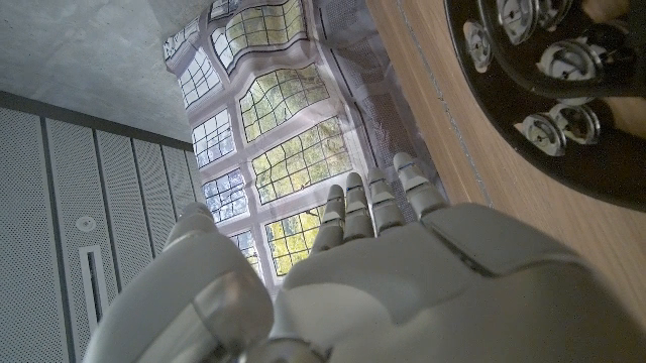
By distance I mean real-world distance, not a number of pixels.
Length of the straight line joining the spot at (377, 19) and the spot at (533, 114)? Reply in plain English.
I'd say 63.3 cm.

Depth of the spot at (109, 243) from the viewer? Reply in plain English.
Approximately 116.8 cm.

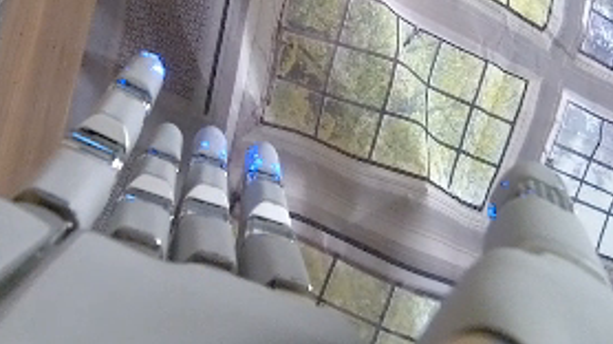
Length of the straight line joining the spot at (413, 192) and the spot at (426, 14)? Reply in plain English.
I'd say 19.6 cm.

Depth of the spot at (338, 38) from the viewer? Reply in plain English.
Approximately 54.7 cm.

